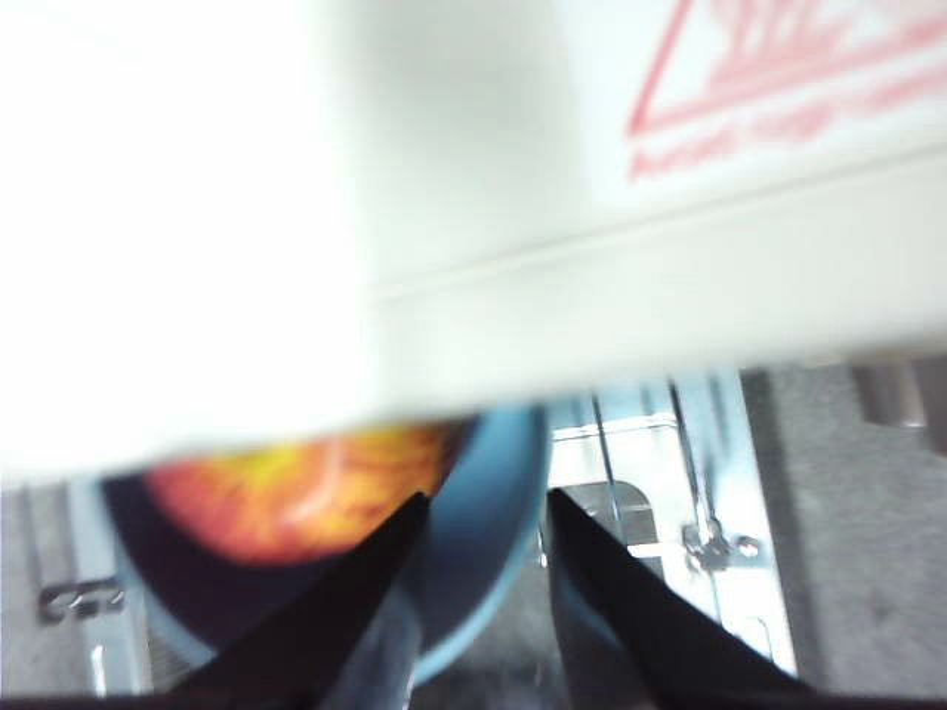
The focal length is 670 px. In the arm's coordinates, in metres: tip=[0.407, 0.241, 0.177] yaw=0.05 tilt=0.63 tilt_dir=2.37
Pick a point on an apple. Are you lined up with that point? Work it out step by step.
Apple: pixel (290, 503)
Where the gripper would land if it went straight down: (624, 469)
Error right in the image ≈ -0.041 m
Error up in the image ≈ -0.001 m
Image right, in the arm's axes = (cos(yaw), sin(yaw)) = (cos(0.05), sin(0.05)) = (0.999, 0.050)
Image up, in the arm's axes = (-sin(yaw), cos(yaw)) = (-0.050, 0.999)
Move = error right · image right + error up · image up = -0.041 · (0.999, 0.050) + (-0.001) · (-0.050, 0.999) = (-0.041, -0.003) m
New position = tip + move = (0.407, 0.241) + (-0.041, -0.003) = (0.366, 0.238) m
Length of the move = √((-0.041)² + (-0.003)²) = 0.041 m
Lined up (within 0.02 m)? 0.041 ≥ 0.02, so no
